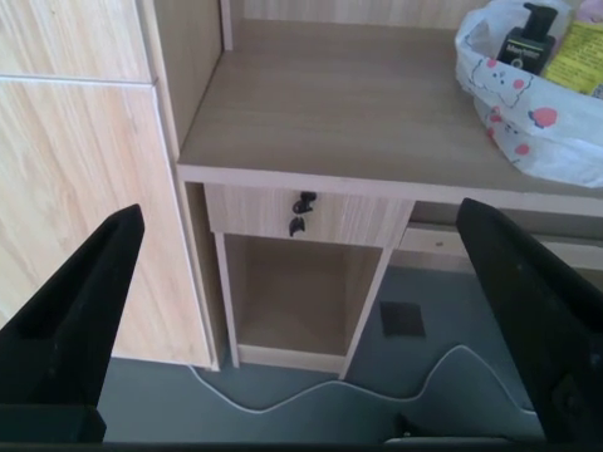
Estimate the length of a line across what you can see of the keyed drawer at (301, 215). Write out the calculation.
Physical size: about 28.0 cm
Endpoints: (207, 207), (401, 224)
Apparent size = sqrt((401 - 207)^2 + (224 - 207)^2) = 195 px
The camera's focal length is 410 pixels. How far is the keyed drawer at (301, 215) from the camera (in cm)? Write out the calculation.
Depth = focal length * physical size / apparent size = 410 * 28.0 / 195 = 58.9 cm
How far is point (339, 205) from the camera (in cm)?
57.0
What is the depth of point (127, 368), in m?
1.044
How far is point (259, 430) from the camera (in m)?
0.960
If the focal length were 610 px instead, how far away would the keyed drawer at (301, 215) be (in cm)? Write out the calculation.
Depth = focal length * physical size / apparent size = 610 * 28.0 / 195 = 87.6 cm
